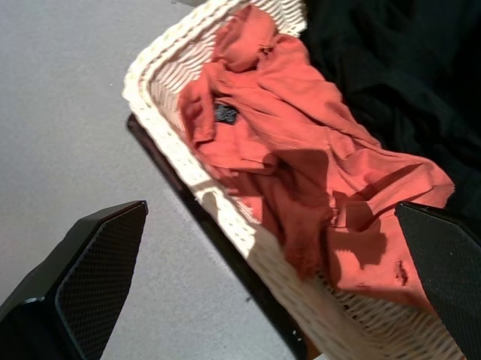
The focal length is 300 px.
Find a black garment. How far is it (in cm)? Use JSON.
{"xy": [401, 59], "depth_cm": 20.1}
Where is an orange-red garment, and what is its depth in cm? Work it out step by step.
Location: (319, 183)
Endpoints: (269, 229), (362, 127)
Size in the image = √((362 − 269)² + (229 − 127)²) = 138 px
Physical size ≈ 10.5 cm
Distance = focal length × physical size / size in the image = 300 × 10.5 / 138 = 22.8 cm
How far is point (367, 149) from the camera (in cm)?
21.7
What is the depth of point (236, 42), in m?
0.23
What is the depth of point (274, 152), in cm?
21.8
